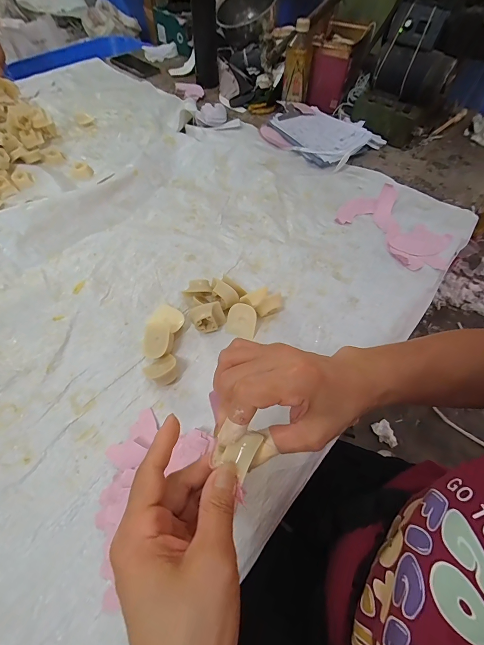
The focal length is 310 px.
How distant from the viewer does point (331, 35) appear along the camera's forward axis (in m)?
0.84

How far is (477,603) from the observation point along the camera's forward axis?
160mm

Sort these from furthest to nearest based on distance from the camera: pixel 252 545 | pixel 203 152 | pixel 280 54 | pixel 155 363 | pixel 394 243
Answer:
pixel 280 54 > pixel 203 152 > pixel 394 243 > pixel 155 363 > pixel 252 545

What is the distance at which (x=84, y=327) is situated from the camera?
0.44m

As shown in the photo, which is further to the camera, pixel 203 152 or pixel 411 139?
pixel 411 139

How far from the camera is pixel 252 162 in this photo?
63.9 centimetres

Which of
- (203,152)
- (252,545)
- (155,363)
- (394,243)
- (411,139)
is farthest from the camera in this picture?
(411,139)

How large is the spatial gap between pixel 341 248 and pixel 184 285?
28.8 centimetres

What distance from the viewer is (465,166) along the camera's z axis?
706 millimetres

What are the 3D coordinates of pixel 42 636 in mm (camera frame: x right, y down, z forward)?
(-178, 281, 273)

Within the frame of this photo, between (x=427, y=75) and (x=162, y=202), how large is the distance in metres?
0.62

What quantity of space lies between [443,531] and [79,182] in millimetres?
750

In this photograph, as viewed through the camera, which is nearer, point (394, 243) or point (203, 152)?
point (394, 243)

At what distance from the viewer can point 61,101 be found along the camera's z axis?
2.608 feet

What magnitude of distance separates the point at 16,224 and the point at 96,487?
41.9 cm

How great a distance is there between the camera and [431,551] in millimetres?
188

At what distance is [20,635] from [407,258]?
0.67 m

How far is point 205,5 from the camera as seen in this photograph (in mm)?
731

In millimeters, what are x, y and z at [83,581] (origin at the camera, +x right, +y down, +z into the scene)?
(-152, 249, 294)

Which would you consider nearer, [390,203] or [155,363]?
[155,363]

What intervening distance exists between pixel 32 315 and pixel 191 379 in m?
0.25

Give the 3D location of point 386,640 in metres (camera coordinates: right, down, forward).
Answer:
(0.086, 0.189, 0.181)

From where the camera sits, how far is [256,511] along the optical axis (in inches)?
12.92
